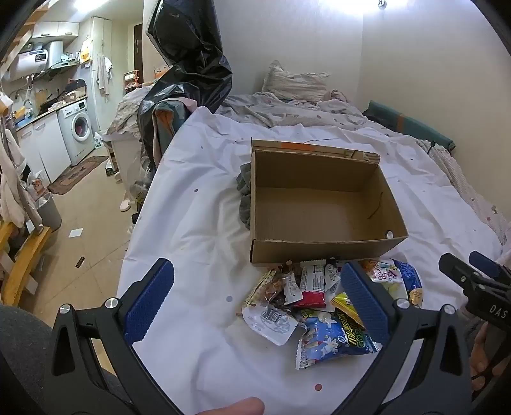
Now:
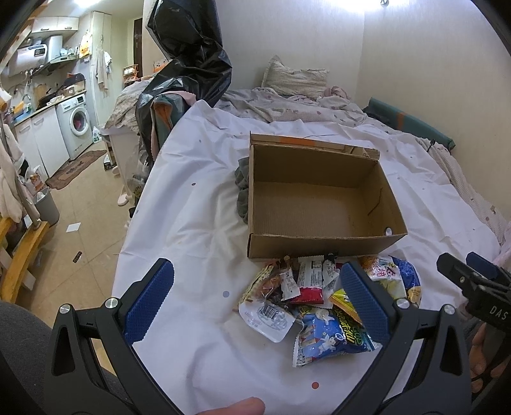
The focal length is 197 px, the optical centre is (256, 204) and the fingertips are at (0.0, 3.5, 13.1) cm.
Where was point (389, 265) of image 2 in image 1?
[390, 268]
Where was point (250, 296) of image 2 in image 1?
[253, 300]
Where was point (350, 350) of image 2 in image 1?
[353, 352]
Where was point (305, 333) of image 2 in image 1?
[307, 336]
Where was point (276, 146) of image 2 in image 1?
[278, 152]
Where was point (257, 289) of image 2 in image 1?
[260, 293]
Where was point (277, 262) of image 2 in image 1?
[279, 266]
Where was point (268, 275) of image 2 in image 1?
[271, 280]
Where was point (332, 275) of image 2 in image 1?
[334, 279]
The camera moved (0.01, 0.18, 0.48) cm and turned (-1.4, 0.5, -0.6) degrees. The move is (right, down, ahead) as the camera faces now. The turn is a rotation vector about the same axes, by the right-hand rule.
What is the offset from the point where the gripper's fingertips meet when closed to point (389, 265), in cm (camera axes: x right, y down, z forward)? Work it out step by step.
Same point in image 1: (390, 268)
Lens distortion: too large to triangulate
Estimated depth ≈ 25.5 cm
Right of the camera ≈ 21.6 cm
Down from the camera ≈ 9.9 cm
Offset = (right, down, depth) − fingertips = (21.6, 9.9, 25.5) − (0.0, 3.5, 13.1) = (21.6, 6.4, 12.4) cm
If I closed now, would that point be between the fingertips? no
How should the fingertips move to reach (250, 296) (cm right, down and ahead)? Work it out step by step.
Same point in image 1: (253, 300)
Lens distortion: small
Without the rotation = (253, 300) rotated by (1.4, -0.5, 0.6) degrees = (250, 294)
Disparity in y = 294 − 296 = -2 px, too small to triangulate
Estimated depth ≈ 24.3 cm
Right of the camera ≈ -0.8 cm
Down from the camera ≈ 12.2 cm
Offset = (right, down, depth) − fingertips = (-0.8, 12.2, 24.3) − (0.0, 3.5, 13.1) = (-0.8, 8.7, 11.2) cm
If I closed now, would that point be between the fingertips? no
